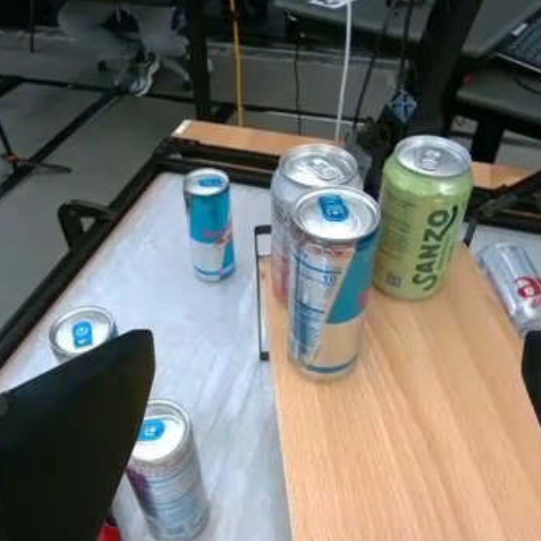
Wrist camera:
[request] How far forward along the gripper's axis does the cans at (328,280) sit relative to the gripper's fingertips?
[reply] about 186 mm
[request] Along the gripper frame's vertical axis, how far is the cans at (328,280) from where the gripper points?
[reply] 60 mm down
